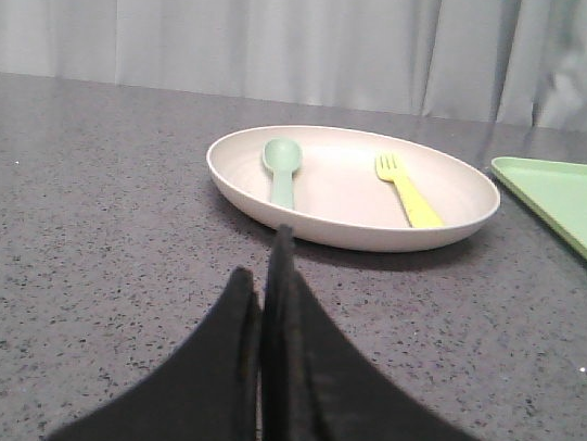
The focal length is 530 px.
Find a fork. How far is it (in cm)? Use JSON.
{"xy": [391, 169], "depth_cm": 48.2}
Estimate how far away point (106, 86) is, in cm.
74.1
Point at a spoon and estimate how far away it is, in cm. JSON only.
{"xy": [282, 155], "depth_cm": 46.8}
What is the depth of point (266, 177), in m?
0.45
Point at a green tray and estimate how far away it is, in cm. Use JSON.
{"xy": [573, 197], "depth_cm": 49.3}
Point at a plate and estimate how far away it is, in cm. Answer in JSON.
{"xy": [347, 210], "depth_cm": 41.1}
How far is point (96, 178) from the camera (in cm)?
42.7
